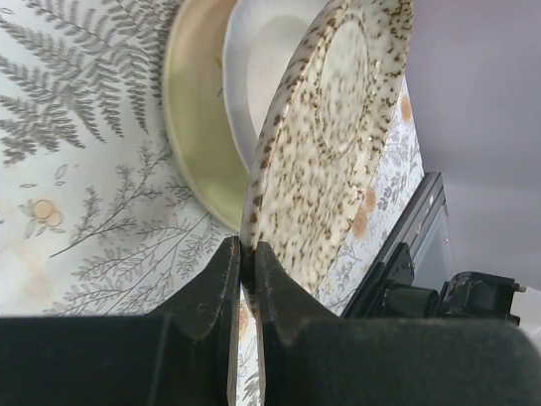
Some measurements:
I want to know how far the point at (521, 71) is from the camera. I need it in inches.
21.4 in
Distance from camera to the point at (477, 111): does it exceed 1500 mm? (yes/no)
no
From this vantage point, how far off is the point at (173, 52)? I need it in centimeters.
24.1 cm
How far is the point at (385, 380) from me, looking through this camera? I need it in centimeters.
3.1 cm
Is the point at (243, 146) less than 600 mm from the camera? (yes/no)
yes
